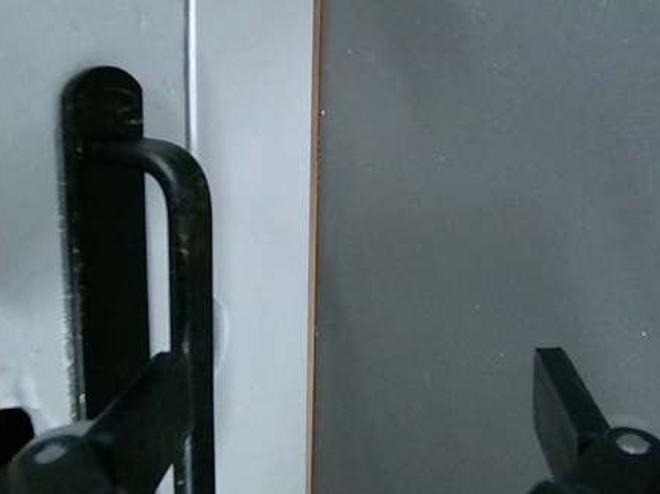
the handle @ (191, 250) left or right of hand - left
